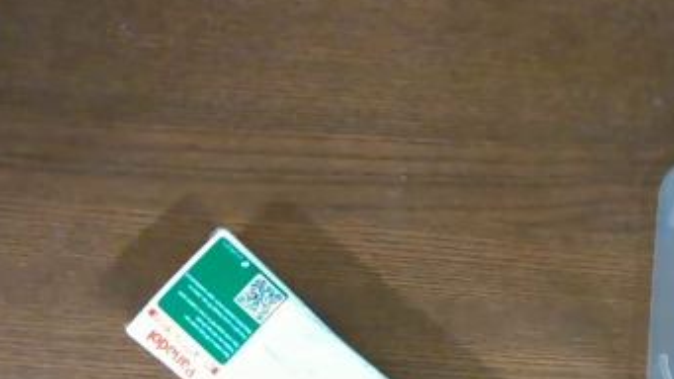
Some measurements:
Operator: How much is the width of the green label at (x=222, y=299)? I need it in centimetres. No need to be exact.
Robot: about 3 centimetres
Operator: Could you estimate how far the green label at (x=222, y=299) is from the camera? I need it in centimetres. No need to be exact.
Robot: about 23 centimetres
